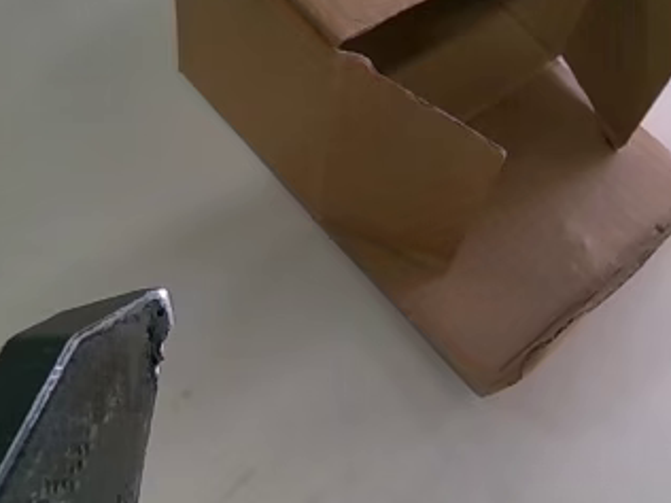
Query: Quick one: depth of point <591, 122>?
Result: Maybe 25.5 cm.
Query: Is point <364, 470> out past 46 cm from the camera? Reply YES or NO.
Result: NO
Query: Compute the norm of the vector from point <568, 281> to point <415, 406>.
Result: Close to 6.0 cm.
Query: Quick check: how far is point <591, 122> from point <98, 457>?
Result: I get 21.1 cm.
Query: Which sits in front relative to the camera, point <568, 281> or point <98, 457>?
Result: Should be point <98, 457>.
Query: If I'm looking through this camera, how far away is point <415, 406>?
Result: Around 20.4 cm.
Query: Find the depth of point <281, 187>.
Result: Around 22.9 cm.
